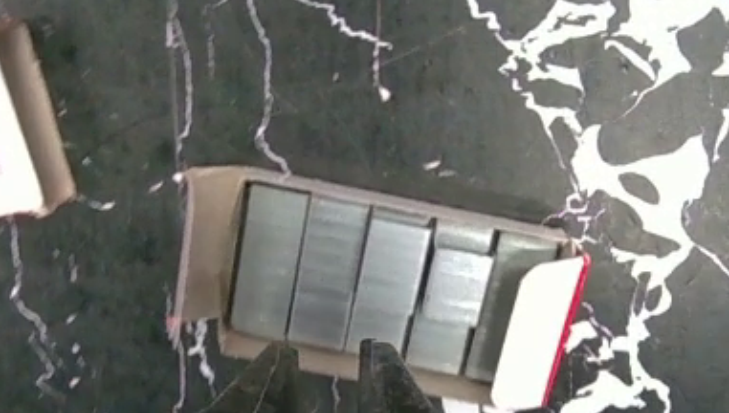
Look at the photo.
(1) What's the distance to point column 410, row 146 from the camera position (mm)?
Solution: approx. 173 mm
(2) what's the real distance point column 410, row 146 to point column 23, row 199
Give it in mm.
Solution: approx. 79 mm
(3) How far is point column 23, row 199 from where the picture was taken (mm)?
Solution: approx. 167 mm
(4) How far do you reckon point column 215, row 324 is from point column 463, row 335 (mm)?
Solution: approx. 57 mm
